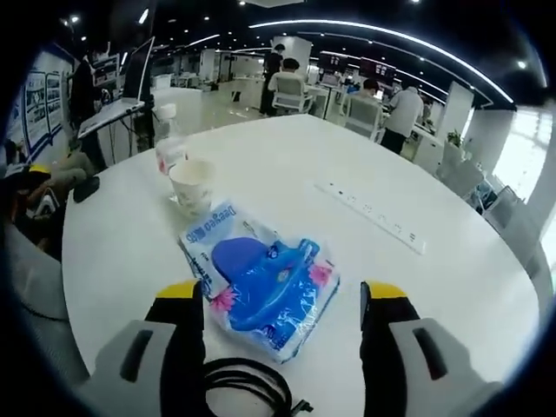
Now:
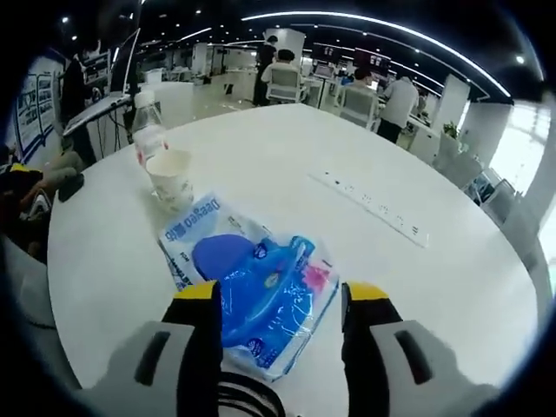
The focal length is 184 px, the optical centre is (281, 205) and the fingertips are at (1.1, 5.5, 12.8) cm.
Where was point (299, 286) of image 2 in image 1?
[306, 281]
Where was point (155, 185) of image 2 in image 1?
[177, 191]
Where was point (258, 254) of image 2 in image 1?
[271, 254]
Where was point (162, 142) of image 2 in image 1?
[184, 152]
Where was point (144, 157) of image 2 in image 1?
[166, 166]
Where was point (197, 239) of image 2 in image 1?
[216, 241]
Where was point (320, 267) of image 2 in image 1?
[323, 266]
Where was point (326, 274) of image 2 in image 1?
[329, 272]
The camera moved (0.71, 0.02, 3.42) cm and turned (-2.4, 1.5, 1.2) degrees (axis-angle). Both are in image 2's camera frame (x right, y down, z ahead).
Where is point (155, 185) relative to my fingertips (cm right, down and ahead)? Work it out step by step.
Match in image 1: (177, 191)
Lens distortion: too large to triangulate
Depth by eye ~ 20.5 cm
Right of the camera ~ -17.1 cm
Down from the camera ~ -2.7 cm
Offset = (right, down, depth) - fingertips = (-17.1, -2.7, 20.5) - (1.1, 5.5, 12.8) = (-18.2, -8.2, 7.7) cm
Would the fingertips close on that exact spot? no
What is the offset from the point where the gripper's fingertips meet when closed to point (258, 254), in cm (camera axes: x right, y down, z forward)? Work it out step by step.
Match in image 1: (271, 254)
Lens distortion: small
Corrected for the turn = (271, 254) rotated by (2.4, -1.5, -1.2) degrees = (267, 246)
Shift in x = 267 - 258 = 9 px, too small to triangulate
Depth by eye ~ 19.6 cm
Right of the camera ~ -2.5 cm
Down from the camera ~ 5.4 cm
Offset = (right, down, depth) - fingertips = (-2.5, 5.4, 19.6) - (1.1, 5.5, 12.8) = (-3.6, -0.1, 6.8) cm
Would the fingertips close on that exact spot? no
